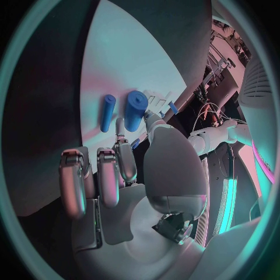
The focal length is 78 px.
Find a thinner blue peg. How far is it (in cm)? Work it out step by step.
Location: (107, 112)
Edge pixels: (104, 132), (110, 94)
Span in the image = √((110 − 104)² + (132 − 94)²) = 38 px
True span ≈ 4.6 cm
Depth = focal length × true span ÷ span in the image = 78 × 4.6 ÷ 38 = 9.4 cm
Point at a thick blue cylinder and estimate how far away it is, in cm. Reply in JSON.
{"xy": [135, 109], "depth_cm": 10.9}
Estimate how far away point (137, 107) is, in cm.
10.7
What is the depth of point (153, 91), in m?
0.156
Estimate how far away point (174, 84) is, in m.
0.193
